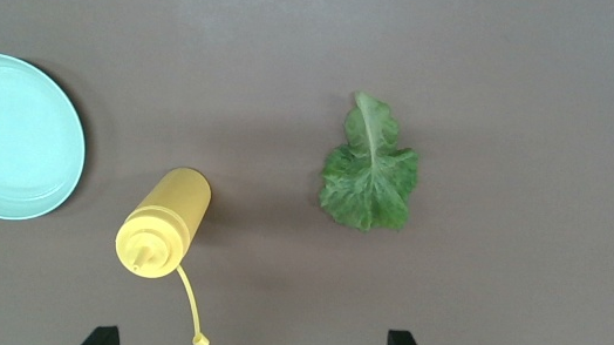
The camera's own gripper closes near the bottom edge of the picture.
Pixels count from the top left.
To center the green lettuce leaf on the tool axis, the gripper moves 4.4 inches right and 0.8 inches up.
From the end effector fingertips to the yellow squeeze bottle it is 10.2 inches.
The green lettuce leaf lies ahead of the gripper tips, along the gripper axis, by 14.7 inches.
